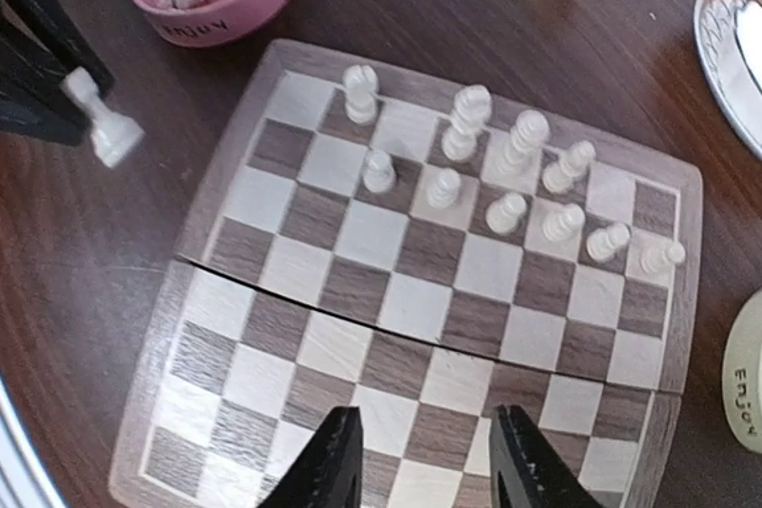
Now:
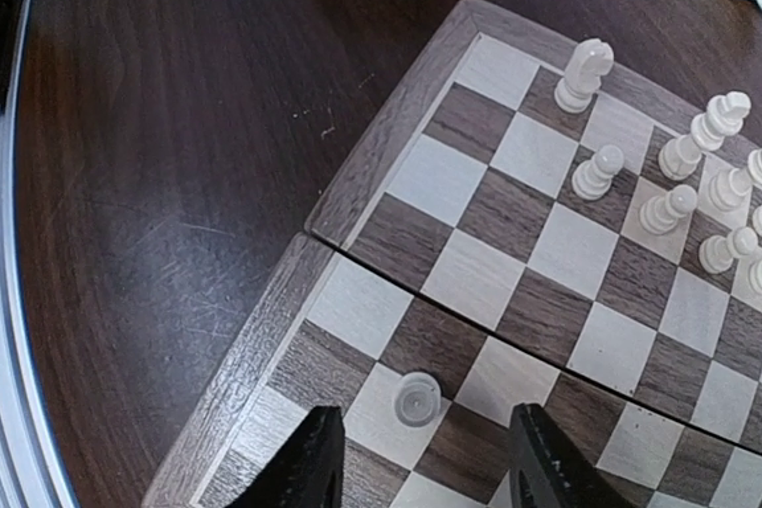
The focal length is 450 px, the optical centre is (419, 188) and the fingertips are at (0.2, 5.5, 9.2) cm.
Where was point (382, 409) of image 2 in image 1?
[248, 376]
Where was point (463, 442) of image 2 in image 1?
[310, 393]
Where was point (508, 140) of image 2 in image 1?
[310, 157]
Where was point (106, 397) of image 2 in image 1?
[70, 414]
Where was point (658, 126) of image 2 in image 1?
[442, 117]
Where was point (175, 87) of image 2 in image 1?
[71, 160]
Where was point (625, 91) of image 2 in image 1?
[411, 93]
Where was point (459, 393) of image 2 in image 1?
[299, 356]
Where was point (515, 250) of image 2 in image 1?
[323, 243]
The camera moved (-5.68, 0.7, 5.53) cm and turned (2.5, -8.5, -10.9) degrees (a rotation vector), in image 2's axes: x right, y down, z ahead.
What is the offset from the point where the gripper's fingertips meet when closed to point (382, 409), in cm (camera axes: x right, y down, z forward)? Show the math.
Same point in image 1: (248, 376)
Lens distortion: too large to triangulate
Depth by eye ≈ 14.5 cm
Right of the camera ≈ -1.3 cm
Down from the camera ≈ 7.8 cm
From the fingertips = (right, down, depth) − fingertips = (-1.3, 7.8, 14.5) − (0.2, 5.5, 9.2) = (-1.5, 2.3, 5.3) cm
Between the fingers? no
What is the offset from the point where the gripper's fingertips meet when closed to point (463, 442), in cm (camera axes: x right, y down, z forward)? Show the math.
Same point in image 1: (310, 393)
Lens distortion: too large to triangulate
Depth by eye ≈ 14.1 cm
Right of the camera ≈ 1.6 cm
Down from the camera ≈ 9.0 cm
From the fingertips = (right, down, depth) − fingertips = (1.6, 9.0, 14.1) − (0.2, 5.5, 9.2) = (1.4, 3.5, 4.9) cm
Between the fingers? no
